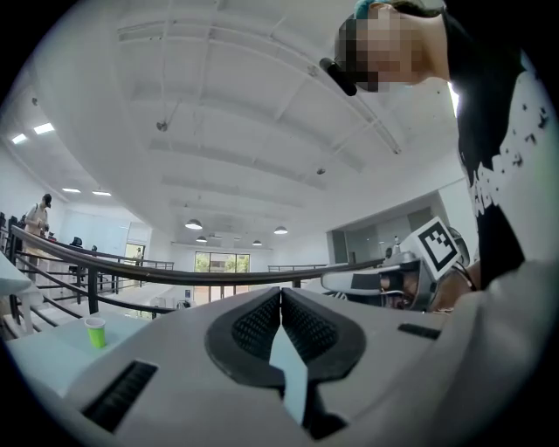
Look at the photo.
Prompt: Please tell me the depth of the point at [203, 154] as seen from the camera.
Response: It's roughly 10 feet from the lens.

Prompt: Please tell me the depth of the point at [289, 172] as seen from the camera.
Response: It's roughly 13 feet from the lens.

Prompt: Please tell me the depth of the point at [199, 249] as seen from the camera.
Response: It's roughly 21 feet from the lens.

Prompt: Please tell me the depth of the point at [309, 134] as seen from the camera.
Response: It's roughly 9 feet from the lens.

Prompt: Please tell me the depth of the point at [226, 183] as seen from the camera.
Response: It's roughly 14 feet from the lens.

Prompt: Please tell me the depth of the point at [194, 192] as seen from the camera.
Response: It's roughly 15 feet from the lens.

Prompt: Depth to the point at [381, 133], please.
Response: Approximately 7 feet.

